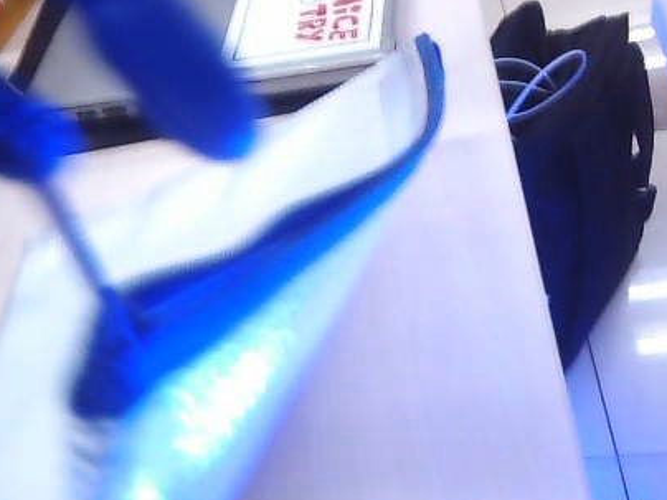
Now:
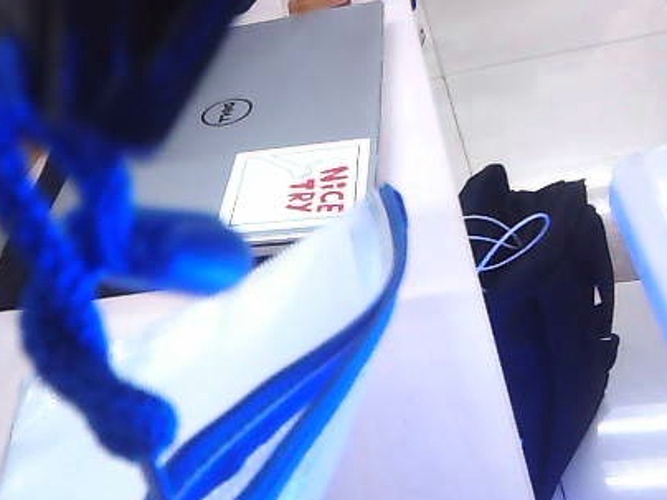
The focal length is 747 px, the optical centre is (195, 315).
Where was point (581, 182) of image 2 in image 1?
[624, 17]
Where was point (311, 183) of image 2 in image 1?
[322, 9]
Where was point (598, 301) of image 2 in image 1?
[636, 150]
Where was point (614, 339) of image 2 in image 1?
[652, 190]
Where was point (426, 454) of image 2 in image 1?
[440, 287]
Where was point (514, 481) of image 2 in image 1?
[532, 308]
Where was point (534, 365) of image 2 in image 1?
[564, 218]
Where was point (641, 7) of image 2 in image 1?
out of view
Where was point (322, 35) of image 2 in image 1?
out of view
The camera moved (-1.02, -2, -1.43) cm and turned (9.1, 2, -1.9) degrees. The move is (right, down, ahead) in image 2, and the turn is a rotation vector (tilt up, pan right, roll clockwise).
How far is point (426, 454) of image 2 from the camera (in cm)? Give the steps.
Match in image 1: (440, 287)
Lens distortion: small
Corrected for the turn = (440, 287) rotated by (-9.1, -2, 1.9) degrees = (412, 413)
Shift in y = 413 - 454 = -41 px
Pixels from centre = 413 - 315 = 98 px
Depth = (focal length * move down - pixels from centre * move ahead) / shift = (747 * (-2) - 98 * (-1.43)) / (-41) = (-1494 - (-140.14)) / (-41) = -1353.86 / (-41) = 33.0 cm
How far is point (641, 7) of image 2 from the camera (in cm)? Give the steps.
Match in image 1: out of view, so can't triangulate
Estimated depth ~ 203.3 cm
